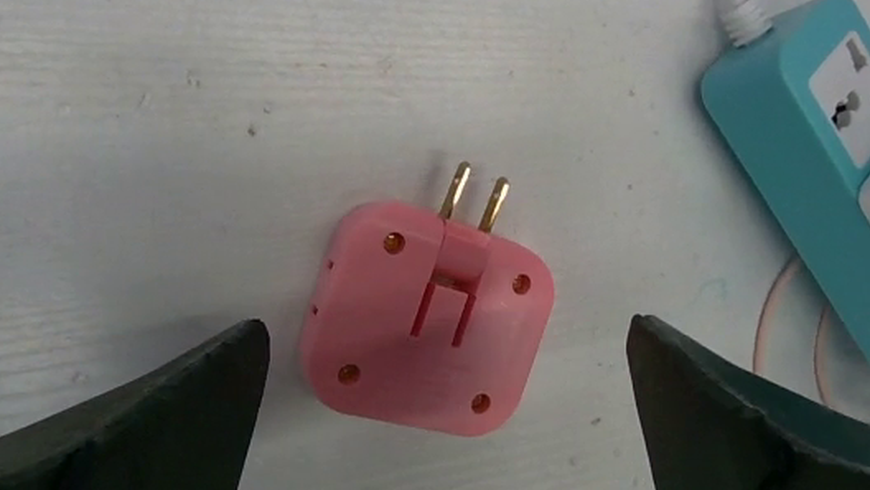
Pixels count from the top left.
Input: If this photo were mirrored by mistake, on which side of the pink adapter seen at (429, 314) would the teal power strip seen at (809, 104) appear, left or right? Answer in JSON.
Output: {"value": "left"}
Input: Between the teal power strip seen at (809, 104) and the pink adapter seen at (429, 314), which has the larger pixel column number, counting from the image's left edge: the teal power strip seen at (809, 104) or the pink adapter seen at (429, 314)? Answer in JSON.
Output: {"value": "the teal power strip"}
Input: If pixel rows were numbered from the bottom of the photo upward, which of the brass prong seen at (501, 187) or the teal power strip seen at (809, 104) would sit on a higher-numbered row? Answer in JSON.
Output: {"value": "the teal power strip"}
